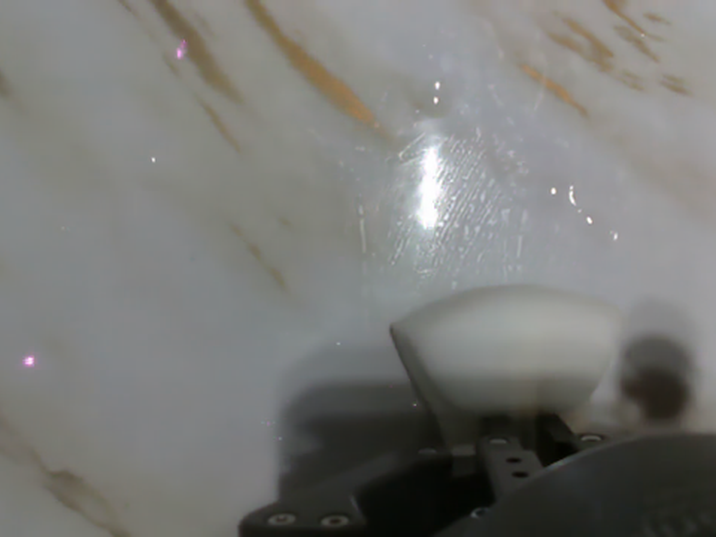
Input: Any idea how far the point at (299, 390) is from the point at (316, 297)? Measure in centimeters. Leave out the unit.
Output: 3.2
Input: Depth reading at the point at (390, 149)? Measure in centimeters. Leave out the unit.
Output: 23.1
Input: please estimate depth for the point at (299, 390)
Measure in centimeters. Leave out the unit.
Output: 23.0
